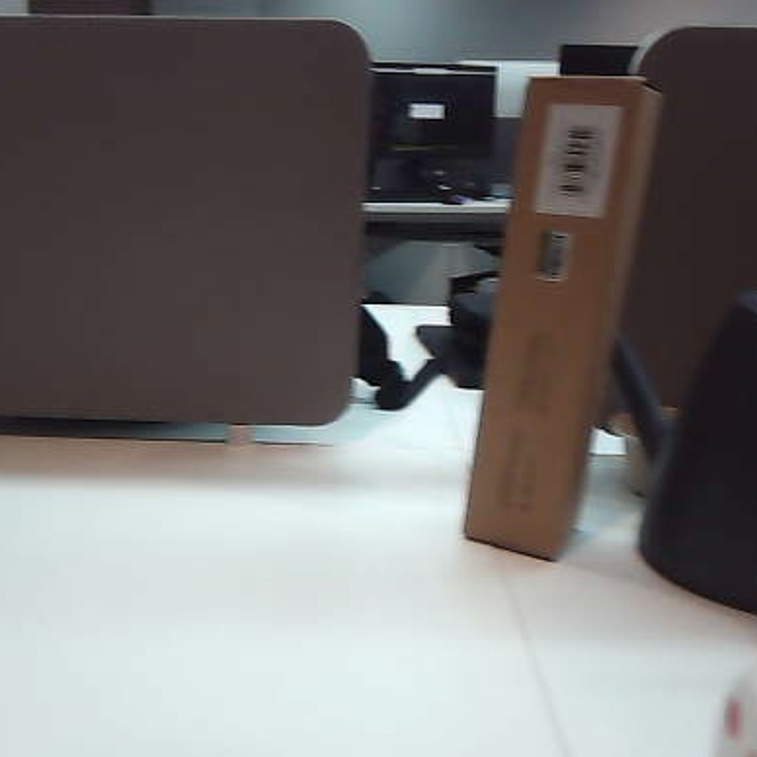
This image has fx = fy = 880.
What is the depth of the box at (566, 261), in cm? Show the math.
Actual span ≈ 29.4 cm
Opposite edges: (521, 551), (596, 79)
Span in pixels = sqrt((596 - 521)^2 + (551 - 79)^2) = 478 px
Depth = focal length * actual span / span in pixels = 880 * 29.4 / 478 = 54.1 cm
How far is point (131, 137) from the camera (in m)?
0.697
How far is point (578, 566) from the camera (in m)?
0.592
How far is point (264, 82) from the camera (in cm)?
68.0
